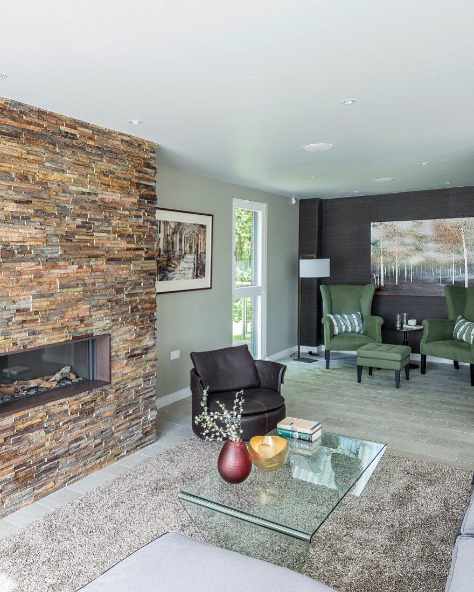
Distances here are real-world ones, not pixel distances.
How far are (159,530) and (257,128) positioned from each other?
275 cm

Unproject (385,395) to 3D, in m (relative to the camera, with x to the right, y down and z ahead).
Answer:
(1.69, 1.13, 5.39)

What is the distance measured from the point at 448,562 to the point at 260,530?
966 mm

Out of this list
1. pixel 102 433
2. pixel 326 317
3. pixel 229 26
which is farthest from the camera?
pixel 326 317

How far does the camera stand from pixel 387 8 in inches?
73.0

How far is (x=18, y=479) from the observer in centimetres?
293

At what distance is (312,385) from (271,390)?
1.79 meters

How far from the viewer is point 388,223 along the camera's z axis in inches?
282

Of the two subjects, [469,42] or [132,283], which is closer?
[469,42]

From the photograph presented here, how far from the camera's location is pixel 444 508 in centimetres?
294

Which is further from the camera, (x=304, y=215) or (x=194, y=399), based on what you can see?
(x=304, y=215)

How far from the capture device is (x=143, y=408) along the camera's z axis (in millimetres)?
3877

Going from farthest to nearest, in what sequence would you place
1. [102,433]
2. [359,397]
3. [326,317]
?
[326,317]
[359,397]
[102,433]

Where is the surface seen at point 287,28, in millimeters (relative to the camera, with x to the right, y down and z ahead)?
(215, -1128, 2008)

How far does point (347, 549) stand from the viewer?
2.53 m

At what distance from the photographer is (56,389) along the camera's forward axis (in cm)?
338

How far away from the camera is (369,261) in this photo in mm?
7355

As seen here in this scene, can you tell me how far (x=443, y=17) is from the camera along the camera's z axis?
1.92 m

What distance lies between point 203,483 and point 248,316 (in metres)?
4.15

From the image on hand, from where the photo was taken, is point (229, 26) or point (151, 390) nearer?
point (229, 26)

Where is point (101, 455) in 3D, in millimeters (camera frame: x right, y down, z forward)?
(-998, 1176, 3506)

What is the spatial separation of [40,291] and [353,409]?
10.9 feet

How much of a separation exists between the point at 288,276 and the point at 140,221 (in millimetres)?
4060
